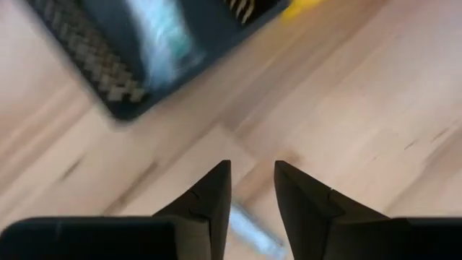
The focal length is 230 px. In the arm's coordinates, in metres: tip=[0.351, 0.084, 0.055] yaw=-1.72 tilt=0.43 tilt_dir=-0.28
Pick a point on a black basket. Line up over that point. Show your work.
Black basket: at (109, 66)
Going straight down, the gripper lands at: (241, 164)
Gap right in the image: about -0.082 m
Gap up in the image: about 0.060 m
Image right, in the arm's axes = (cos(yaw), sin(yaw)) = (cos(-1.72), sin(-1.72)) = (-0.149, -0.989)
Image up, in the arm's axes = (-sin(yaw), cos(yaw)) = (0.989, -0.149)
Move = gap right * image right + gap up * image up = -0.082 * (-0.149, -0.989) + 0.060 * (0.989, -0.149) = (0.072, 0.072) m
Target = tip + move = (0.351, 0.084) + (0.072, 0.072) = (0.423, 0.156) m
Length of the move = sqrt(0.072^2 + 0.072^2) = 0.102 m
Lined up before moving (within 0.02 m)? 0.102 >= 0.02, so no
